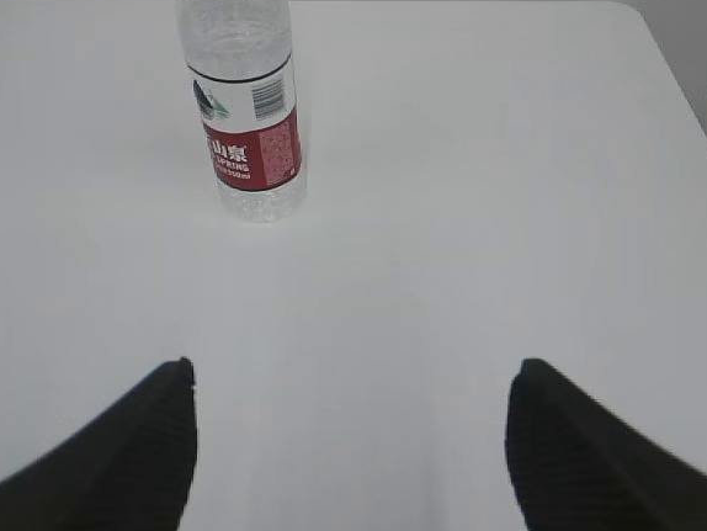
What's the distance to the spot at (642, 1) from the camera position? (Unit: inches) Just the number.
24.4
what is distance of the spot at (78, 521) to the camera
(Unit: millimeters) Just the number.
73
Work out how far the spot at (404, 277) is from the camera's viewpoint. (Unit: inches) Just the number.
15.9
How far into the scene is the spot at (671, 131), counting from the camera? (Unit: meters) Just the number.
0.493
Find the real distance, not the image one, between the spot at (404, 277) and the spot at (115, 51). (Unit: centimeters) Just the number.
35.5
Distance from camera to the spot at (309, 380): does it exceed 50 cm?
no
